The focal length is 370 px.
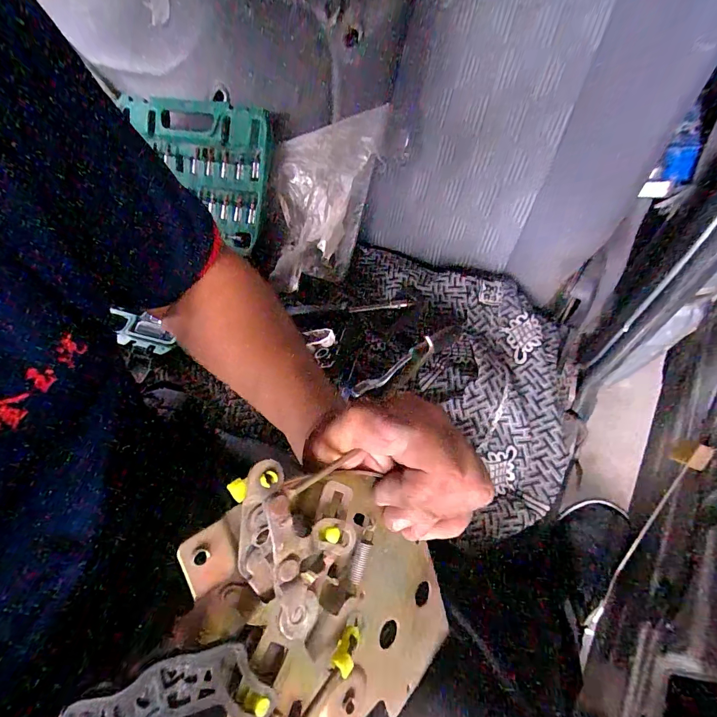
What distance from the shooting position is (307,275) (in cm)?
51.9

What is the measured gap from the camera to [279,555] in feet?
0.496

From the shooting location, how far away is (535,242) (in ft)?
1.569

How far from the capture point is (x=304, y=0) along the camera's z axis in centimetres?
46.5

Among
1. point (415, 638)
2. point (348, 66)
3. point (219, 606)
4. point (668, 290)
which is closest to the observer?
point (219, 606)

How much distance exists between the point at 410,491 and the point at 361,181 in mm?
404

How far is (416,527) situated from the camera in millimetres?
213

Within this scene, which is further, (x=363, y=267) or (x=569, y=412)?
(x=569, y=412)

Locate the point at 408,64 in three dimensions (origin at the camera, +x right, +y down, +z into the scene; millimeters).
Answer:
(51, -301, 377)

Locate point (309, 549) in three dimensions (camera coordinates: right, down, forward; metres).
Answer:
(-0.021, 0.083, 0.161)

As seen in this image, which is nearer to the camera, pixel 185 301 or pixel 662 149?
pixel 185 301

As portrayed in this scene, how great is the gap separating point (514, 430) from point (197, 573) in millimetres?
327

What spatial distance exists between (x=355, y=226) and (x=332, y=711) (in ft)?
1.515

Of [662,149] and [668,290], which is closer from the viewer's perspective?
[668,290]

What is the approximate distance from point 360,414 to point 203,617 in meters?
0.106

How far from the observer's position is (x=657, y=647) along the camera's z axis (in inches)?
15.49

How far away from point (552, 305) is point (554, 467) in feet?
0.695

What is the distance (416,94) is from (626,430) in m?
1.388

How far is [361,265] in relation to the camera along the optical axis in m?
0.520

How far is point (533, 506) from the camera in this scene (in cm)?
36.5

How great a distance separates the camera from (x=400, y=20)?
11.27 inches

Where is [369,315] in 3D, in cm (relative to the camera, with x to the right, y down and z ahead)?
(1.3, -5.5, 46.6)

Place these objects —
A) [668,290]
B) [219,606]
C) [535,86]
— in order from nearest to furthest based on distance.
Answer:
[219,606] → [535,86] → [668,290]
